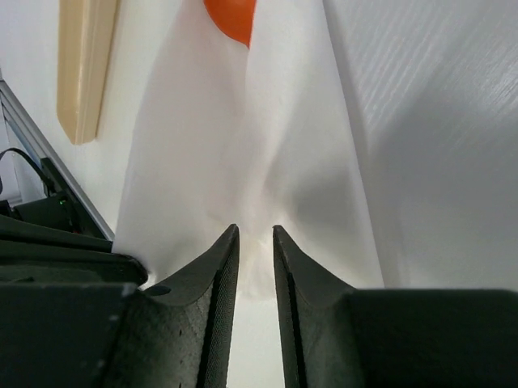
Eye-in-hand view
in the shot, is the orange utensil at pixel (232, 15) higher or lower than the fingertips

higher

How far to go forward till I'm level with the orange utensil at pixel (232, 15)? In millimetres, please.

84 mm

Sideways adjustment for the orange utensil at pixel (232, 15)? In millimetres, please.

left 11 mm

